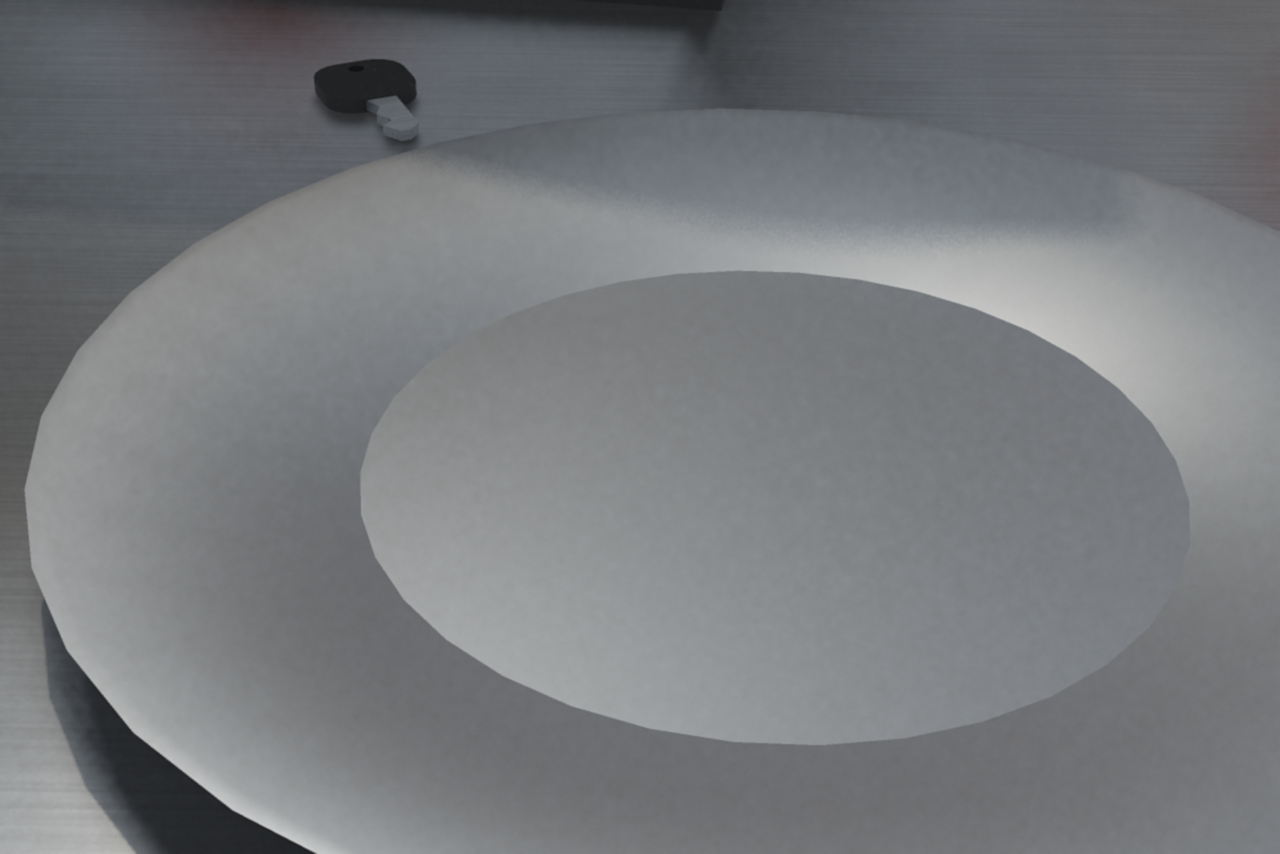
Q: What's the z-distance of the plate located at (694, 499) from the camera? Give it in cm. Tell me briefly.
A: The depth is 33.3 cm.
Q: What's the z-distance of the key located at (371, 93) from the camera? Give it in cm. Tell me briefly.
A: The depth is 47.5 cm.
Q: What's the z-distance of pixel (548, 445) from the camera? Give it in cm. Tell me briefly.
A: The depth is 34.7 cm.
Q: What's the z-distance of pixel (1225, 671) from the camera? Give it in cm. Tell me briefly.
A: The depth is 28.9 cm.
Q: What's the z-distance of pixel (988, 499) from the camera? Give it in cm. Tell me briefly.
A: The depth is 33.4 cm.
